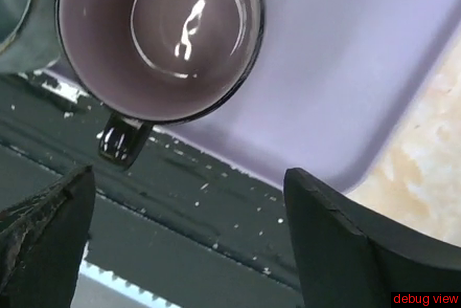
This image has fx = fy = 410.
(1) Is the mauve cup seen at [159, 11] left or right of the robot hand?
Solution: left
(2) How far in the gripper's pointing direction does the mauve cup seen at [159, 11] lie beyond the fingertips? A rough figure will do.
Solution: around 12 centimetres
